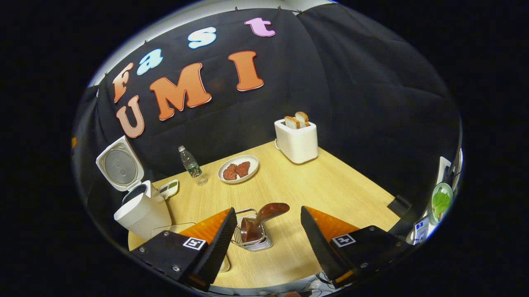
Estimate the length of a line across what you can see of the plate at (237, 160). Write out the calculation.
True span ~ 19.9 cm
Opposite edges: (218, 177), (258, 161)
Apparent span = sqrt((258 - 218)**2 + (177 - 161)**2) = 43 px
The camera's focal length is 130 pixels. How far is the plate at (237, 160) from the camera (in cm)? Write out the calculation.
Distance from the camera = focal length * true span / apparent span = 130 * 19.9 / 43 = 60.2 cm
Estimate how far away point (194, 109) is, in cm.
66.0
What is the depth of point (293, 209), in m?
0.324
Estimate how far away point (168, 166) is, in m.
0.758
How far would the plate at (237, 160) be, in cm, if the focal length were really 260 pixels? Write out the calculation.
Distance from the camera = focal length * true span / apparent span = 260 * 19.9 / 43 = 120.3 cm
